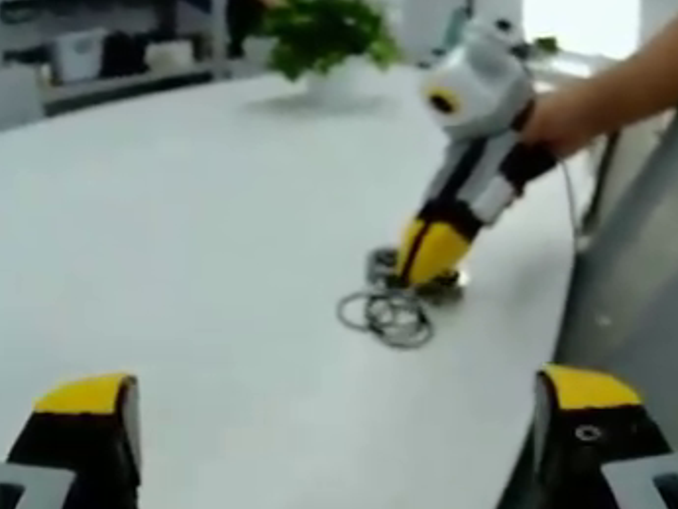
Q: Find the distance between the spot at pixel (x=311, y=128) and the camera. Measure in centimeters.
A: 78.1
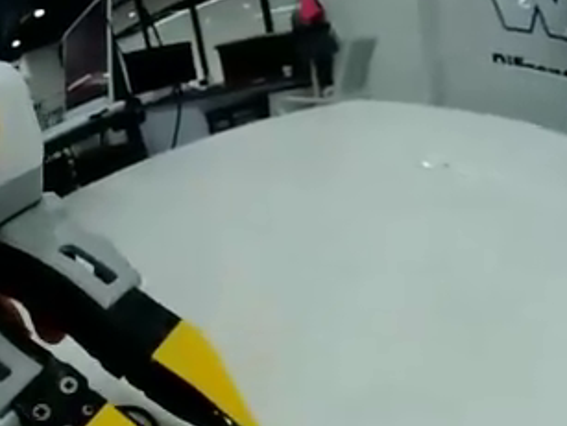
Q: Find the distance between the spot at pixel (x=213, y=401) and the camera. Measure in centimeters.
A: 11.4
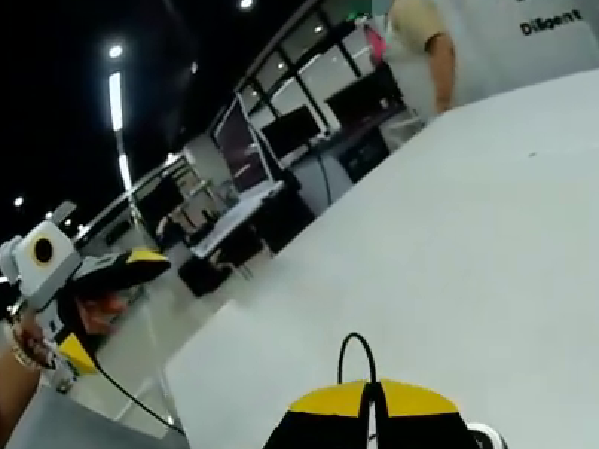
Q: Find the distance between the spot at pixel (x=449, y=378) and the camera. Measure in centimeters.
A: 19.1
